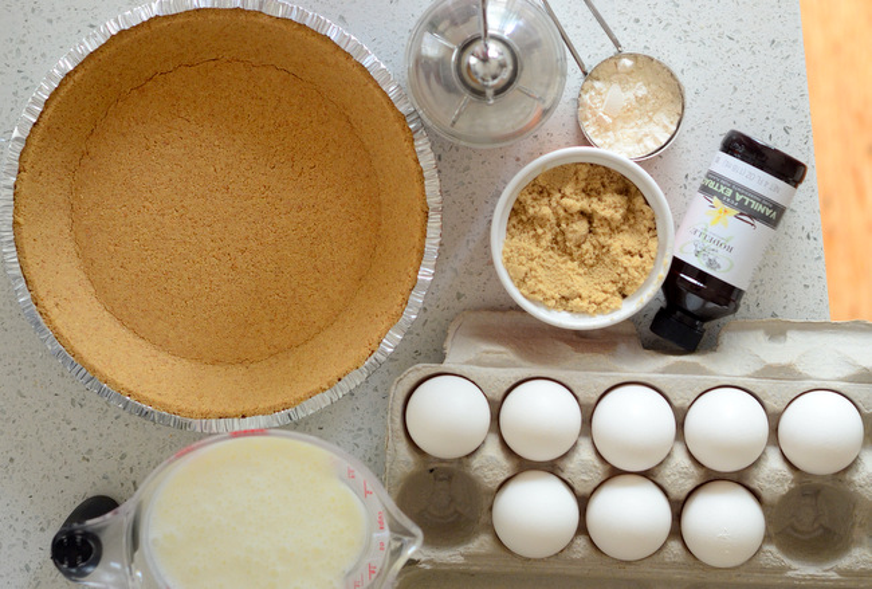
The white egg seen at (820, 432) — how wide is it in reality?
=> approx. 4.4 centimeters
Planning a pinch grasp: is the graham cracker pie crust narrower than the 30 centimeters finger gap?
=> yes
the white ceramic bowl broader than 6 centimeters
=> yes
